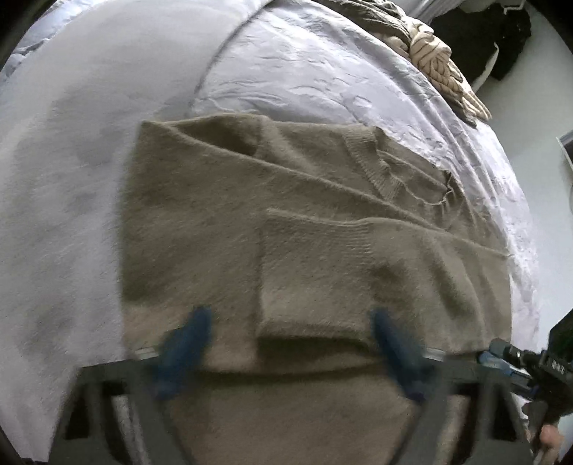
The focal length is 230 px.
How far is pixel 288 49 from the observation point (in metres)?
0.221

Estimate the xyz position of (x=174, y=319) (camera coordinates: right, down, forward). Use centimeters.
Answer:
(-6.1, 4.6, 10.5)

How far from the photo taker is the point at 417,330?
0.490ft

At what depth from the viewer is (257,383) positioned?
110 mm

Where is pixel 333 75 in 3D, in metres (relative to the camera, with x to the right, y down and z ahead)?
(0.056, -0.191, 0.223)

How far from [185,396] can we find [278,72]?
287 millimetres

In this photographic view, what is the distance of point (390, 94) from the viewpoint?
0.243m

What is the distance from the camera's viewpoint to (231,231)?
131mm

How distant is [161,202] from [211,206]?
0.031 metres

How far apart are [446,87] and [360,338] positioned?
1.628 ft

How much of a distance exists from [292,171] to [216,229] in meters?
0.067

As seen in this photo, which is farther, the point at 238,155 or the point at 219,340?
the point at 238,155

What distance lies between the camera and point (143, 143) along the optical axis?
0.122 metres

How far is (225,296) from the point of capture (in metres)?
0.119

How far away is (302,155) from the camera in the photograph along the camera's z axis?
0.169 m

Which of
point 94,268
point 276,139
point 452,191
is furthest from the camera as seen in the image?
point 452,191

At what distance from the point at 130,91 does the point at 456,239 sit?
1.142 feet

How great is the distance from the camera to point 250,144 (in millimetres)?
156

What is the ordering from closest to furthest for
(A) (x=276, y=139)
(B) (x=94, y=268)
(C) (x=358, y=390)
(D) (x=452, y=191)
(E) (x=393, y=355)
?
(E) (x=393, y=355) < (B) (x=94, y=268) < (C) (x=358, y=390) < (A) (x=276, y=139) < (D) (x=452, y=191)

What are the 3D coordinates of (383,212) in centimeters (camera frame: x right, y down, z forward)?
(8.0, -1.7, 17.4)

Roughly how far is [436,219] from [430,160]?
3.11 inches

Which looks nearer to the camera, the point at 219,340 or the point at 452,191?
the point at 219,340

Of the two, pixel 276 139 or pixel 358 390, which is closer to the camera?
pixel 358 390
